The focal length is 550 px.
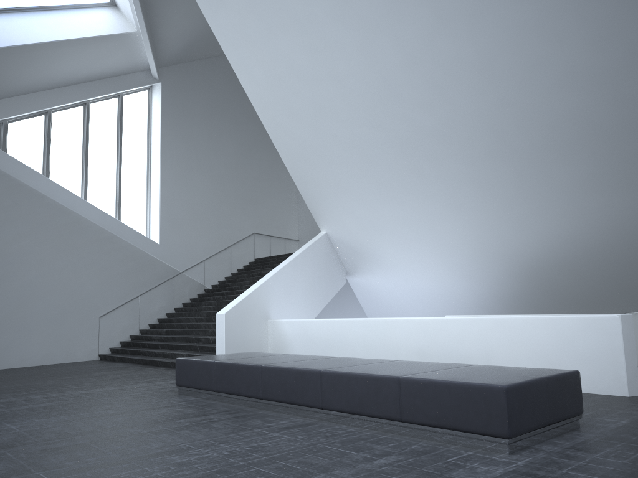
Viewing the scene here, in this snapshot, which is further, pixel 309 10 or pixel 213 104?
pixel 213 104

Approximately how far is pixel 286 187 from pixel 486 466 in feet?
72.9

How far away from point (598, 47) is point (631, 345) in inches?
159

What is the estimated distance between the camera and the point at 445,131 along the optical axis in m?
10.4

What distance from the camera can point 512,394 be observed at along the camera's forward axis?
470 cm

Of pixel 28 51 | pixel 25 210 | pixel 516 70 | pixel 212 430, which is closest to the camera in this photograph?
pixel 212 430

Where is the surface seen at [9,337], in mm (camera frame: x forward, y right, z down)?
(14409, -8084, 2559)

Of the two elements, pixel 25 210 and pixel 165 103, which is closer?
pixel 25 210

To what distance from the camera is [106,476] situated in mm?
4312

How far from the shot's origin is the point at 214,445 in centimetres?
525

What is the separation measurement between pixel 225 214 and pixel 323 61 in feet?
39.3

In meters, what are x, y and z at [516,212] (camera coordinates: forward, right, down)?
(11.00, 3.94, -0.53)

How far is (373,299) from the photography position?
752 inches

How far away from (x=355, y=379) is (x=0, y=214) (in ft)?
40.9

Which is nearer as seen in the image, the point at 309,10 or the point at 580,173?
the point at 580,173

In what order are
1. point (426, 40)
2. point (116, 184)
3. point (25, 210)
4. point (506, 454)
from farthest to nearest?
point (116, 184) → point (25, 210) → point (426, 40) → point (506, 454)

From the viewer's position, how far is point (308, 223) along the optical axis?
25937 mm

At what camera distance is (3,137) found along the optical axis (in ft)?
50.2

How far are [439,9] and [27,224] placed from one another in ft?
40.3

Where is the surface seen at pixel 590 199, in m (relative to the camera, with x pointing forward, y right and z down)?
(9.56, 4.69, -0.68)

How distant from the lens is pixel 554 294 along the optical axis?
1237 cm

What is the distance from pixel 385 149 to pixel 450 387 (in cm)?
774

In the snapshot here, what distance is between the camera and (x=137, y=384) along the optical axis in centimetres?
1021
